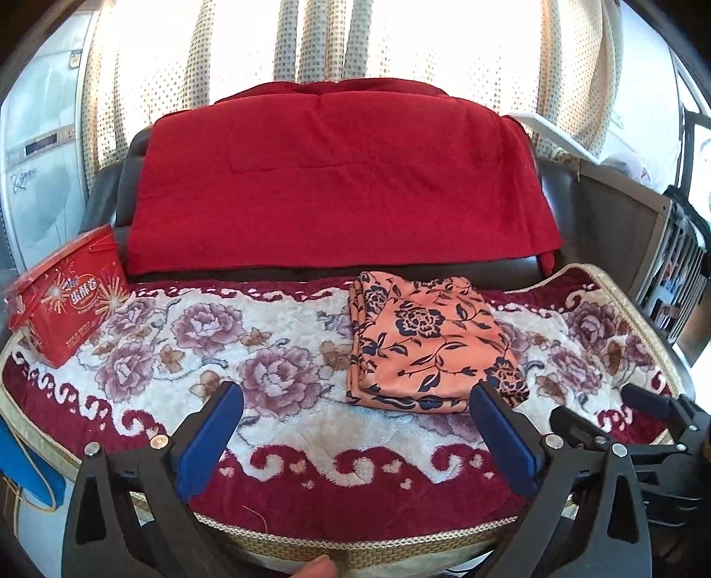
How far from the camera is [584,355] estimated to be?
1.420 feet

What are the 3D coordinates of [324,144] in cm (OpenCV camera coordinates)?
(-7.9, -40.3, 60.2)

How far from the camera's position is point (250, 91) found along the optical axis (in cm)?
59.1

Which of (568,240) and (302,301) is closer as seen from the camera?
(302,301)

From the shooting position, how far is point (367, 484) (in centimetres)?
26.3

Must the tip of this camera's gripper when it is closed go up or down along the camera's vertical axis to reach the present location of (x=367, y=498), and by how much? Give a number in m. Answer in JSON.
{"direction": "down", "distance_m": 0.181}

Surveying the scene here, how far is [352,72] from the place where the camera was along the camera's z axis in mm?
652

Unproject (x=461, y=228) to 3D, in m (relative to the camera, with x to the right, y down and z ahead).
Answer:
(0.273, -0.197, 0.652)

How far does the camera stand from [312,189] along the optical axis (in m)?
0.619

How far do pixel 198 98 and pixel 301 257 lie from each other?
26.97 inches

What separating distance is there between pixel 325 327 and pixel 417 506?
327 mm

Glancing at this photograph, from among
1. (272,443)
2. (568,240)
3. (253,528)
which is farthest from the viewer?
(568,240)

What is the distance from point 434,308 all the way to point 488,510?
0.311 m

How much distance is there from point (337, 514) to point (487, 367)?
258 mm

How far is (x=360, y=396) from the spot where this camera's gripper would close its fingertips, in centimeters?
20.2

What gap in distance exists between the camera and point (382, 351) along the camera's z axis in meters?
0.346

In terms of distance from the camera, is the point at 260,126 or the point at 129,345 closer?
the point at 129,345

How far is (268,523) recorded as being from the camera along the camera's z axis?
21.3 centimetres

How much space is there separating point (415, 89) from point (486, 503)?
0.949 meters

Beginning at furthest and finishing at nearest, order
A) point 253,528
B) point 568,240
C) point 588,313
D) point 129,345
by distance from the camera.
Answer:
point 568,240, point 588,313, point 129,345, point 253,528

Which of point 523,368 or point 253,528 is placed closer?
point 253,528

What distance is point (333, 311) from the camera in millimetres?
514

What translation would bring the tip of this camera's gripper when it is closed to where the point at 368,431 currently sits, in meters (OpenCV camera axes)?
(0.017, 0.126, 0.190)

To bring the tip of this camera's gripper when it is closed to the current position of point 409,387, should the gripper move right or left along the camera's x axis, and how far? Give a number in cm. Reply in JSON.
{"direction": "right", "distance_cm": 6.2}

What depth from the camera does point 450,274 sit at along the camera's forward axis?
0.664 meters

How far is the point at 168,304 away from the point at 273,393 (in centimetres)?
34.2

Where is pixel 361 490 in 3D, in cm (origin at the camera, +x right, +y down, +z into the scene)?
(0.7, 20.9, 25.7)
